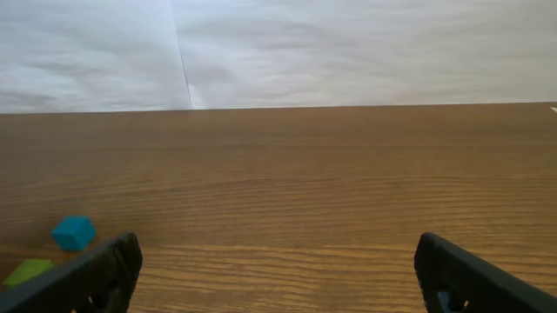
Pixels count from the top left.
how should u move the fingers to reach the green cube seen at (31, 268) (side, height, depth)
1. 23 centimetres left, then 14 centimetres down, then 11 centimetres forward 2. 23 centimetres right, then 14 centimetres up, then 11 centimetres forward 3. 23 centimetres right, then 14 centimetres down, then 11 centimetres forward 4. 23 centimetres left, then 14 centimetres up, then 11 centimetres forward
1
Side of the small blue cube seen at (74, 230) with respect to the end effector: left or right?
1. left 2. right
1
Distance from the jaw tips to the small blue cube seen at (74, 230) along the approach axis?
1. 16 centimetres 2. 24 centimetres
1
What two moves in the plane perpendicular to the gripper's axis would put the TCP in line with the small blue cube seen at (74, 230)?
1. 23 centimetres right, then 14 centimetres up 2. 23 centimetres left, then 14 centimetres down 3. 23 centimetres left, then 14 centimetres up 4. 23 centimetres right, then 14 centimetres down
2
